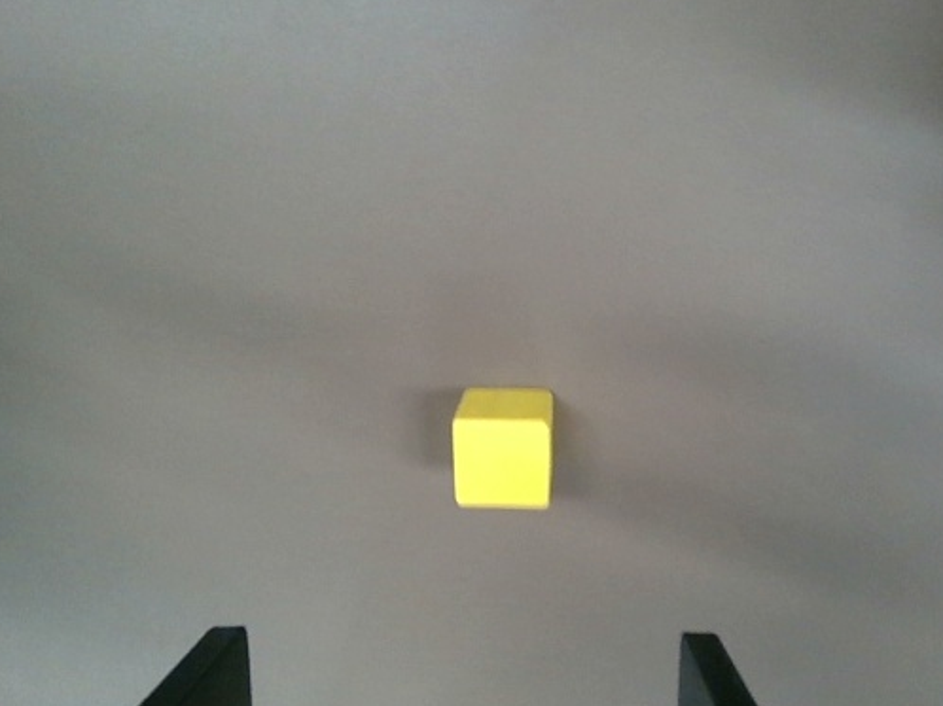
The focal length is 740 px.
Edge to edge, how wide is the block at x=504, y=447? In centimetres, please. Around 5.1 cm across.
